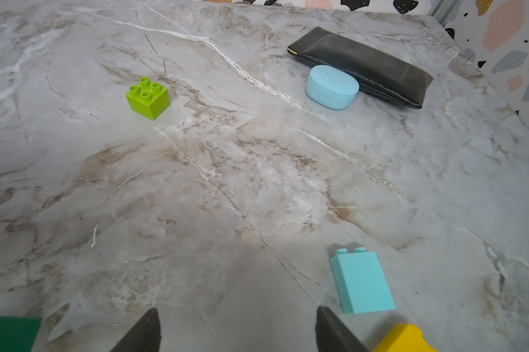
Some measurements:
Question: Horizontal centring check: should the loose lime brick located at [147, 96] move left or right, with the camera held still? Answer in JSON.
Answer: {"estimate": "right"}

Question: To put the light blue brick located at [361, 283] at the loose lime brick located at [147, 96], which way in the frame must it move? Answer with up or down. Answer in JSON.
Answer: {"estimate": "up"}

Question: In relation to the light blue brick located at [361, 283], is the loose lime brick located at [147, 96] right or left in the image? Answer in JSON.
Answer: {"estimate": "left"}

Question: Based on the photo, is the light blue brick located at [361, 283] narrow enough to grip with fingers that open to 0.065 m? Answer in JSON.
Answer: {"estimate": true}

